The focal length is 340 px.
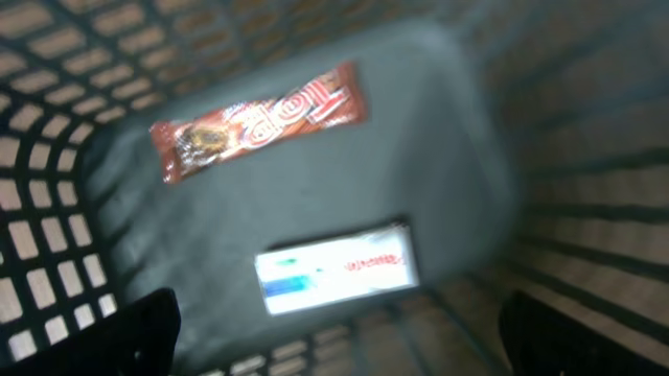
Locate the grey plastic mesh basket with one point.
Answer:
(63, 209)

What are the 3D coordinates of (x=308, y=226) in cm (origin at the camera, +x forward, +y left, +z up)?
(30.9, 2.5, -3.4)

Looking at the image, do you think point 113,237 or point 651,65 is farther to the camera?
point 113,237

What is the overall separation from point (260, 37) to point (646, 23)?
23.0 centimetres

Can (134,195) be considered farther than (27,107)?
Yes

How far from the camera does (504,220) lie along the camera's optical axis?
11.94 inches

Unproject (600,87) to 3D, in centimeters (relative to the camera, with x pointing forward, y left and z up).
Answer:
(20.4, -16.1, 6.2)

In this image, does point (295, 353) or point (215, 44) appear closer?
point (215, 44)

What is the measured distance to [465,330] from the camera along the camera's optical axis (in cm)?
23.2

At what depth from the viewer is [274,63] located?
0.29 meters

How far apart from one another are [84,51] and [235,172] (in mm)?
141

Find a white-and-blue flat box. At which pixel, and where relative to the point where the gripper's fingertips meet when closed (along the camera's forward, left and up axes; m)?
(337, 267), offset (0.193, -0.001, -0.033)

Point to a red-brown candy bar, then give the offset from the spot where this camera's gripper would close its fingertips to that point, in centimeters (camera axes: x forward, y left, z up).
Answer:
[256,119], offset (21.4, 7.2, 9.7)

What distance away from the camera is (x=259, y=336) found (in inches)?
11.91

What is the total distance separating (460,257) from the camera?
0.997 feet

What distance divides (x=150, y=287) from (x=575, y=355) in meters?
0.33

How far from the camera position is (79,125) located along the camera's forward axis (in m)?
0.27

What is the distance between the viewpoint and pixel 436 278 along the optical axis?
30.2 centimetres

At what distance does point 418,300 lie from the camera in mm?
285

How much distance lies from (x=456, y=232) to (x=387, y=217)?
0.06 metres
